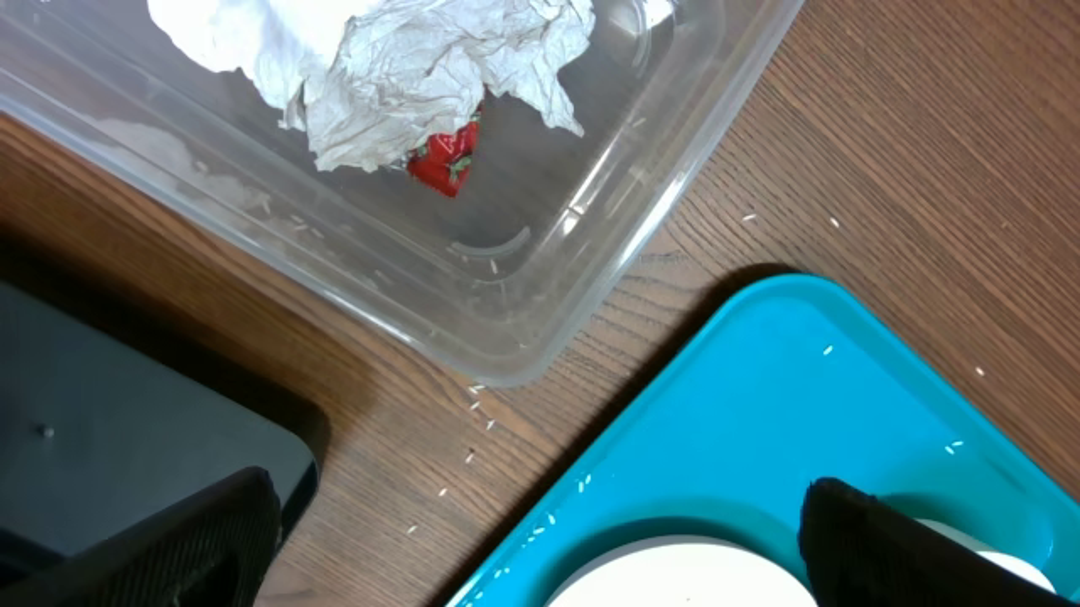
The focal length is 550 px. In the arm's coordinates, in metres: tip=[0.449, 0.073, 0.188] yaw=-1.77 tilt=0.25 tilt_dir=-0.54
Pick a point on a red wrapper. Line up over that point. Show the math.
Red wrapper: at (441, 161)
Spot straight below the gripper: (516, 343)
Gap right in the image ≈ -0.030 m
Gap up in the image ≈ 0.062 m
Image right, in the arm's axes = (cos(yaw), sin(yaw)) = (cos(-1.77), sin(-1.77)) = (-0.198, -0.980)
Image up, in the arm's axes = (-sin(yaw), cos(yaw)) = (0.980, -0.198)
Move = gap right × image right + gap up × image up = -0.030 × (-0.198, -0.980) + 0.062 × (0.980, -0.198) = (0.067, 0.017) m
Goal = tip + move = (0.449, 0.073) + (0.067, 0.017) = (0.516, 0.090) m
Length of the move = √(0.067² + 0.017²) = 0.069 m
Lined up already (within 0.02 m)? 0.069 ≥ 0.02, so no
